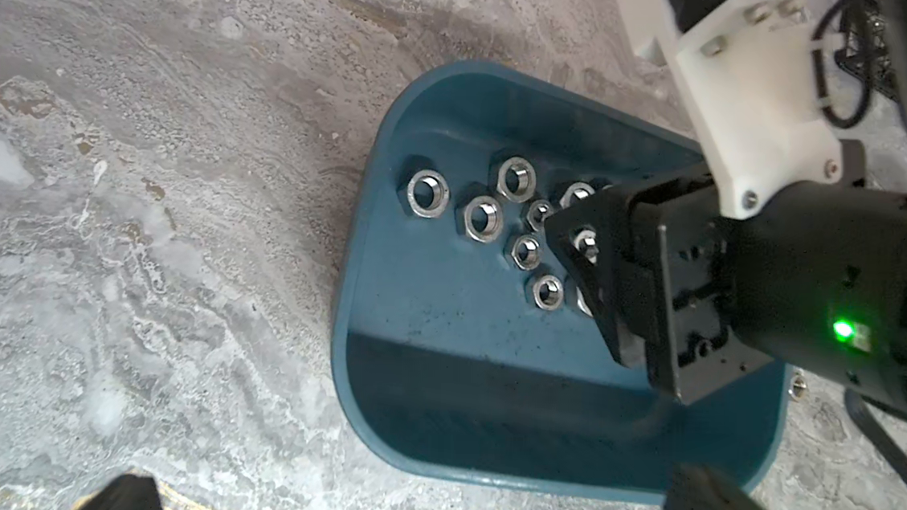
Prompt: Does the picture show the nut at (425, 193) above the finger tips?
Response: Yes.

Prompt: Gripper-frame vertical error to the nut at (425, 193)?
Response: Down by 4.7 cm.

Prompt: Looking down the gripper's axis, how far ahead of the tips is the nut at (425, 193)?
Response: Approx. 19.1 cm.

